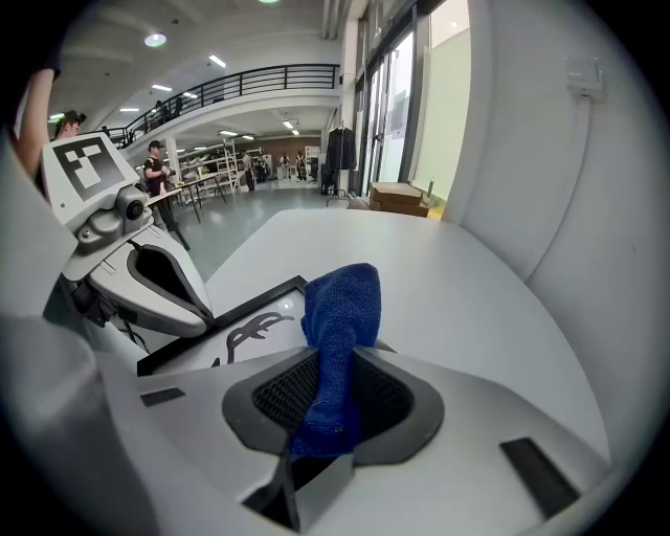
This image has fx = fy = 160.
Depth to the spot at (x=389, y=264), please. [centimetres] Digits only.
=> 23.9
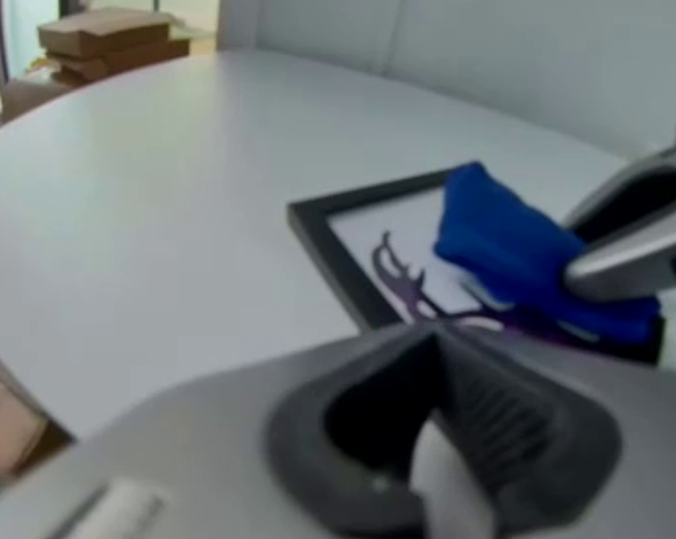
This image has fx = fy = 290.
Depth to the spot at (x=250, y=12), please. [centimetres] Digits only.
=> 45.7
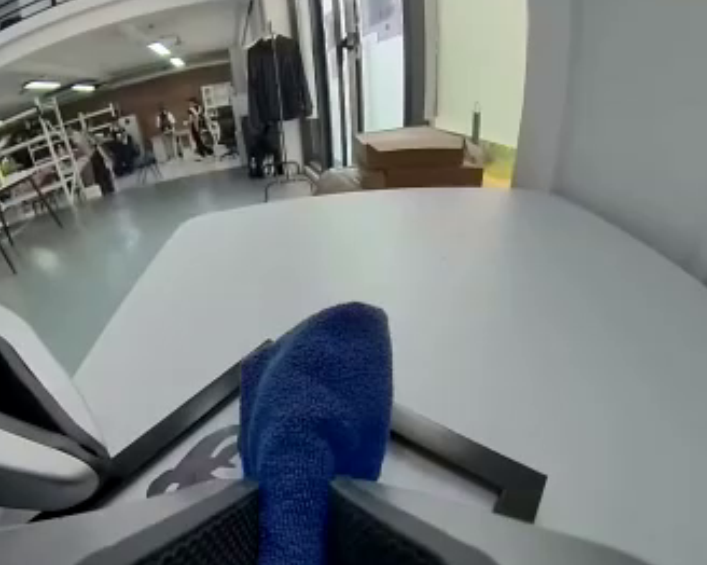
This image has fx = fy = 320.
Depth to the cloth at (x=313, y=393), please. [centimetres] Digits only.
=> 10.7
